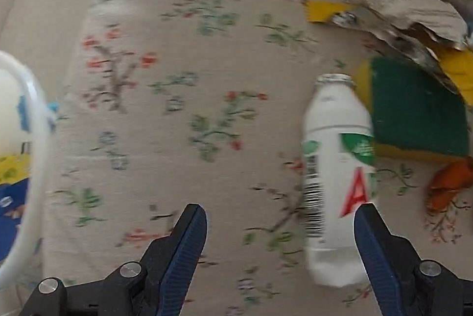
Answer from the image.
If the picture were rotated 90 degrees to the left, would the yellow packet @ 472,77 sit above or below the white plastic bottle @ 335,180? Above.
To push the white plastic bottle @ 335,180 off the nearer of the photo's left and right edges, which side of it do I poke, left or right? Left.
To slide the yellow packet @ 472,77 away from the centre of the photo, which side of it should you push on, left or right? Left.
